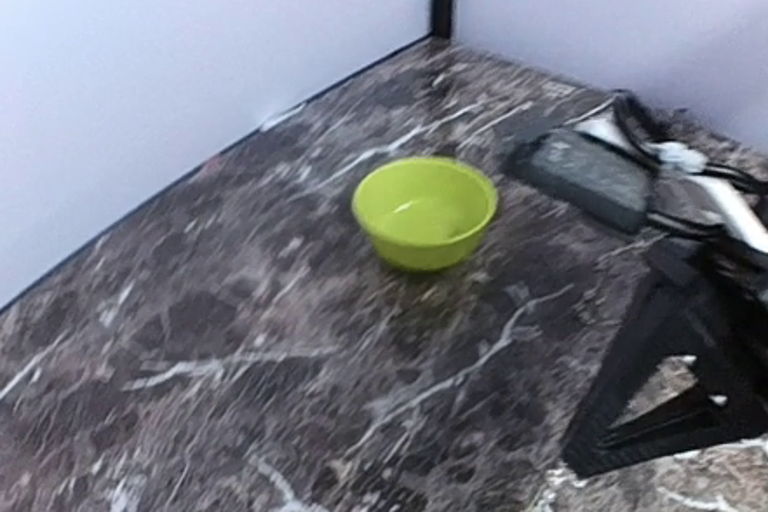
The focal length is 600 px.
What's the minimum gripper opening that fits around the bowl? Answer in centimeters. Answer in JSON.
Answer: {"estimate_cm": 11.1}
